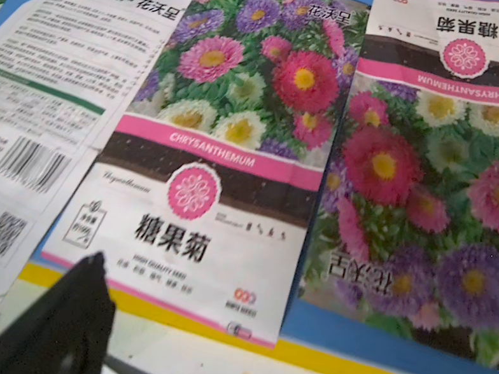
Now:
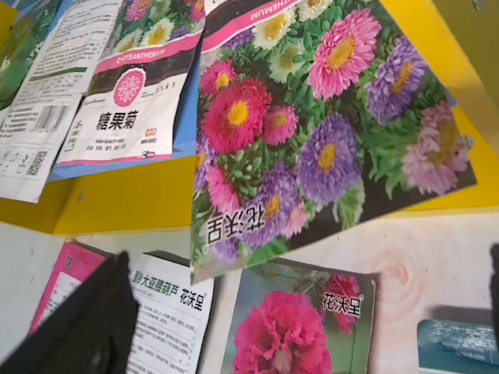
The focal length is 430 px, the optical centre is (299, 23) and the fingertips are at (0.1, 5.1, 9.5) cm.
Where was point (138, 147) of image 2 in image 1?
[220, 310]
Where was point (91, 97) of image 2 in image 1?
[121, 171]
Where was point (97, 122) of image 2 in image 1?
[137, 224]
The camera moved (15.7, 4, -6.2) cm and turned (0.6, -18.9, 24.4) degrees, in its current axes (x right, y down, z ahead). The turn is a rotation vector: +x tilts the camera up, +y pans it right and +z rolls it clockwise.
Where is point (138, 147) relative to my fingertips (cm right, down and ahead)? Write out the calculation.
Same point in image 1: (220, 310)
Lens distortion: small
With the camera's turn undone = (220, 310) rotated by (-0.6, 18.9, -24.4) degrees = (492, 305)
Shift in x = 492 - 138 = 354 px
Pixels from centre = 492 - 299 = 193 px
Depth = (focal length × move right - pixels from centre × move ahead) / shift = (430 × 15.7 - 193 × (-6.2)) / 354 = (6751 - (-1196.6)) / 354 = 7947.6 / 354 = 22.5 cm
Right of the camera ≈ -8.5 cm
Down from the camera ≈ 6.1 cm
Offset = (right, down, depth) - fingertips = (-8.5, 6.1, 22.5) - (0.1, 5.1, 9.5) = (-8.6, 1.0, 13.0) cm
Would the fingertips close on that exact spot? no
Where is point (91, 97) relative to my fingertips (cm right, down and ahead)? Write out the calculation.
Same point in image 1: (121, 171)
Lens distortion: small
With the camera's turn undone = (121, 171) rotated by (-0.6, 18.9, -24.4) degrees = (340, 197)
Shift in x = 340 - 91 = 249 px
Pixels from centre = 340 - 299 = 41 px
Depth = (focal length × move right - pixels from centre × move ahead) / shift = (430 × 15.7 - 41 × (-6.2)) / 249 = (6751 - (-254.2)) / 249 = 7005.2 / 249 = 28.1 cm
Right of the camera ≈ -13.7 cm
Down from the camera ≈ 4.5 cm
Offset = (right, down, depth) - fingertips = (-13.7, 4.5, 28.1) - (0.1, 5.1, 9.5) = (-13.8, -0.6, 18.6) cm
Would the fingertips close on that exact spot? no
